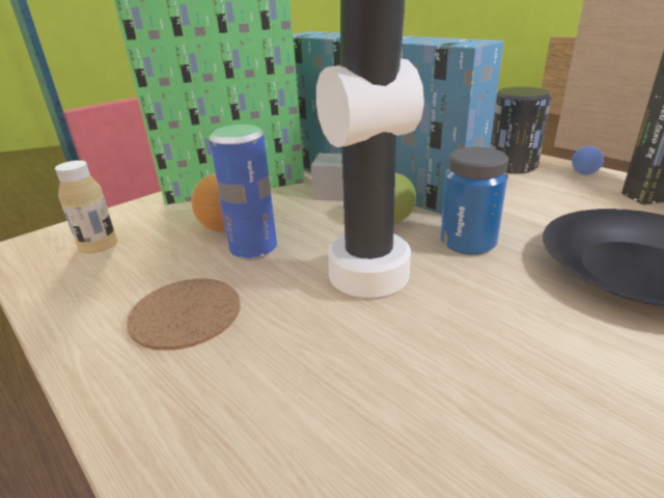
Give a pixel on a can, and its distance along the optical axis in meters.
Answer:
(520, 126), 0.634 meters

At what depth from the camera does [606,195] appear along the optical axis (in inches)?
23.44

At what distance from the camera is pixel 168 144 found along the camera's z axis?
0.595 m

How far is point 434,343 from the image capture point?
1.213 feet

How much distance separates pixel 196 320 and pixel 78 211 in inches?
8.19

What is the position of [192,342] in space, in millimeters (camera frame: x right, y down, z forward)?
(-115, 77, 378)

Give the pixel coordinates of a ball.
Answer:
(587, 160)

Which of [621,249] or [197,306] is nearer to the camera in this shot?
[197,306]

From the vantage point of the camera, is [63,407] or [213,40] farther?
[213,40]

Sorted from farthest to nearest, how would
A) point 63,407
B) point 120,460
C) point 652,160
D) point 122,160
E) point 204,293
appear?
1. point 122,160
2. point 652,160
3. point 204,293
4. point 63,407
5. point 120,460

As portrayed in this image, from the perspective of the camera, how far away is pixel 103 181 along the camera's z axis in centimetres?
227.4

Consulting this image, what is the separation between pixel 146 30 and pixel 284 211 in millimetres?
262

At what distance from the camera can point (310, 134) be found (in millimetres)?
683

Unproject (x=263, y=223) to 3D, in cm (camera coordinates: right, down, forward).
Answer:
(-7.1, -2.6, 47.6)

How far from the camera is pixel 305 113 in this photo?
67.4 cm

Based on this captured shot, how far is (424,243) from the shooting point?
20.07 inches

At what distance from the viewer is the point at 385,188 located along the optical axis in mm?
389

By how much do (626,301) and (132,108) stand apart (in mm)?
2338

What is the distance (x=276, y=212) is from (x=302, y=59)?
0.220 m

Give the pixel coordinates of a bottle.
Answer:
[85, 209]
